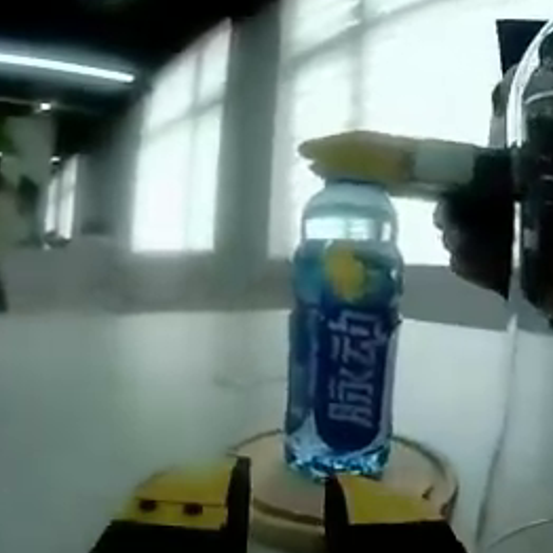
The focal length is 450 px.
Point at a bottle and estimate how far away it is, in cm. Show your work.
Position in the image: (345, 262)
Edge pixels: (289, 329), (394, 333)
Apparent span = √((394 - 289)² + (333 - 329)²) = 105 px
Physical span ≈ 6.3 cm
Distance from the camera = focal length × physical span / apparent span = 450 × 6.3 / 105 = 27.0 cm
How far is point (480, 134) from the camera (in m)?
1.554
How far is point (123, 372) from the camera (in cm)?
54.5
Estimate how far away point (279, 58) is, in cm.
253.1
